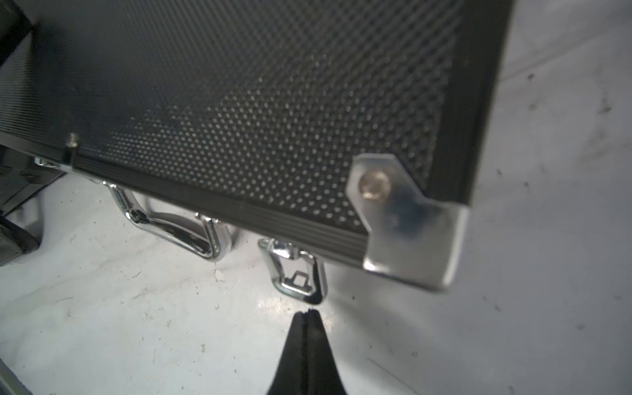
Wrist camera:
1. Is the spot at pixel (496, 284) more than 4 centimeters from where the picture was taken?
Yes.
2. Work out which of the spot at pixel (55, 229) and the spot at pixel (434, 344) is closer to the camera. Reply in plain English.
The spot at pixel (434, 344) is closer to the camera.
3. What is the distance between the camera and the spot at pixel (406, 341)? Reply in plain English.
Estimated at 9.6 centimeters.
